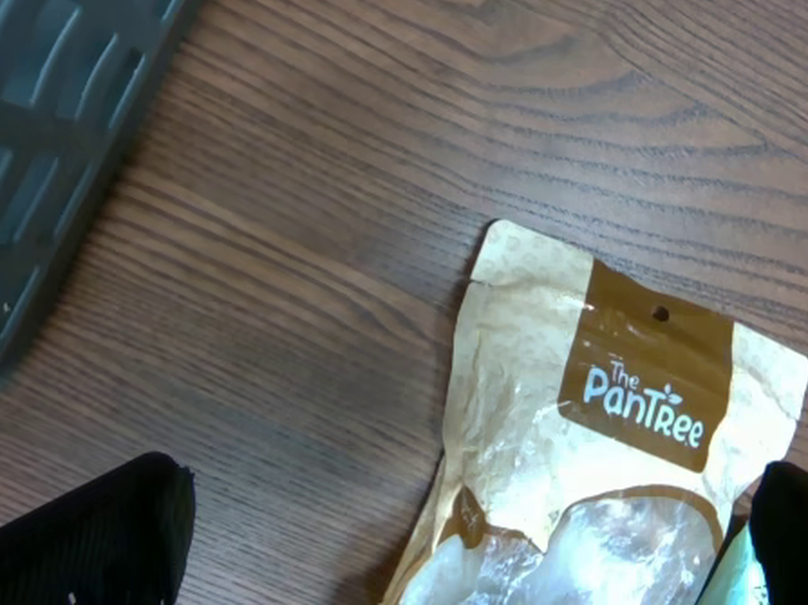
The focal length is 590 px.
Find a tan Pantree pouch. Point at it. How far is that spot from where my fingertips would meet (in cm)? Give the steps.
Where the fingertips would meet: pixel (458, 489), depth ≈ 9.5 cm
Tan Pantree pouch: pixel (626, 398), depth ≈ 21.4 cm
Forward = object depth − fingertip depth = 21.4 − 9.5 = 11.9 cm
Right of the fingertips ≈ 6.0 cm
Down from the fingertips ≈ 0.9 cm
Straight-line distance = √(forward² + right² + down²) = √(11.9² + 6.0² + 0.9²) = 13.4 cm
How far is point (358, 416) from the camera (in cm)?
23.8
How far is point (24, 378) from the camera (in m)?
0.22
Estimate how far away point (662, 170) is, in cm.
24.1
